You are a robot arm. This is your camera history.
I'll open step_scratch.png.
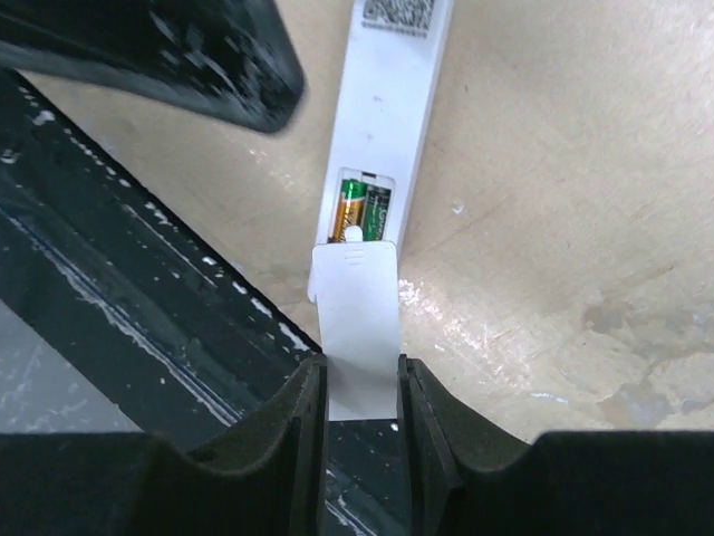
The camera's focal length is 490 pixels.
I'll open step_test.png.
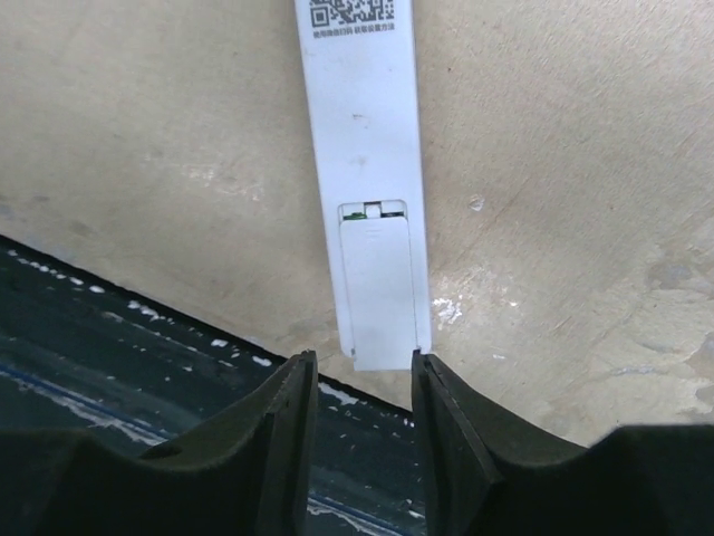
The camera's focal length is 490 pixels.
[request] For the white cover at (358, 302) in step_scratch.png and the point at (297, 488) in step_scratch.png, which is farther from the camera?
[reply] the white cover at (358, 302) in step_scratch.png
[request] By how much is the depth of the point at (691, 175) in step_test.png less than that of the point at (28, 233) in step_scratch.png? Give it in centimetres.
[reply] 9.4 cm
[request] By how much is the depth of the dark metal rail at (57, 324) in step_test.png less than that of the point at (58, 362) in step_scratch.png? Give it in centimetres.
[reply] 5.9 cm
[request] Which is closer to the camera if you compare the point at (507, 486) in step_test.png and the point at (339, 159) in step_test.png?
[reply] the point at (507, 486) in step_test.png
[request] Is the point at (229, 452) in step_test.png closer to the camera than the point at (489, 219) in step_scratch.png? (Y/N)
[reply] Y
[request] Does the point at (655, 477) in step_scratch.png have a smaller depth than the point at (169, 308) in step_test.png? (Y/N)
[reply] Y
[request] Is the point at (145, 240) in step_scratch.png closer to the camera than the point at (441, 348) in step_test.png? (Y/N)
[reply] N
